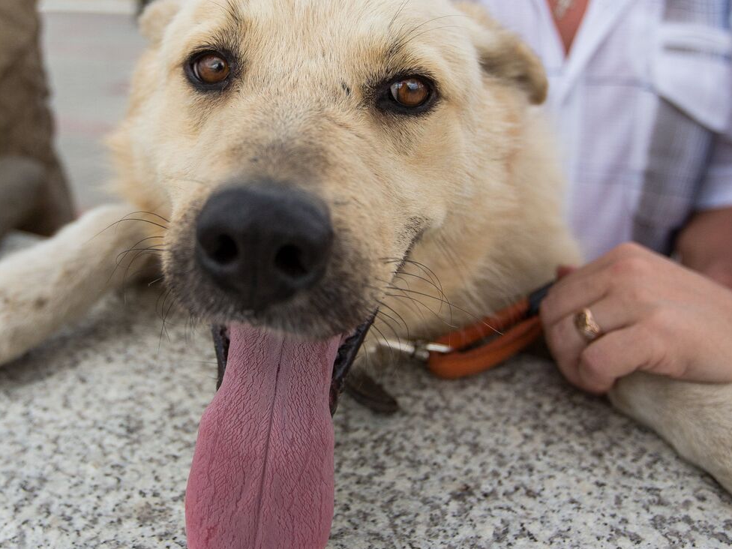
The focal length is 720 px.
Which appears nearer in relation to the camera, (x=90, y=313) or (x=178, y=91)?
(x=178, y=91)

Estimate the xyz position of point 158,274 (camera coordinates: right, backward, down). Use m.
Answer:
(-0.70, -2.36, 0.00)

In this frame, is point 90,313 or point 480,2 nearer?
point 90,313

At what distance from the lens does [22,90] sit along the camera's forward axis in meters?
2.96

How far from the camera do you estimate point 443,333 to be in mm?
2135

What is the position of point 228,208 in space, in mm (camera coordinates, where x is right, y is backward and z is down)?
(-233, -1195, -110)

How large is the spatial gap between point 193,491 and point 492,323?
104 cm

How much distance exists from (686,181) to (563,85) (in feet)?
2.07

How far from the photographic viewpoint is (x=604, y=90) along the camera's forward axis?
3034 millimetres

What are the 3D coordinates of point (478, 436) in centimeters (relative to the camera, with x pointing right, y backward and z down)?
(28, -189, 41)

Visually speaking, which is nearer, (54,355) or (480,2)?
(54,355)

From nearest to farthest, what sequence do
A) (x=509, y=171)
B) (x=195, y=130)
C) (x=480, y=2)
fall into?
(x=195, y=130)
(x=509, y=171)
(x=480, y=2)

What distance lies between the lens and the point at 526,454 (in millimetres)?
1825

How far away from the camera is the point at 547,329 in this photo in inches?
81.0

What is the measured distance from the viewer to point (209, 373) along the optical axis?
207 cm

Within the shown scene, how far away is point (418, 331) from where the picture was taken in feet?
6.82

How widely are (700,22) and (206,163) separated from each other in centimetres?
234

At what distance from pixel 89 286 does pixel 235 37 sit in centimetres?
87

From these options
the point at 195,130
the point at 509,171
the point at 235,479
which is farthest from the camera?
the point at 509,171

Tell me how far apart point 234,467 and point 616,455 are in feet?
3.14

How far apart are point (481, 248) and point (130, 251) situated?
3.45ft

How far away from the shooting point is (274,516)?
1.40m

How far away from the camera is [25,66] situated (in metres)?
2.93
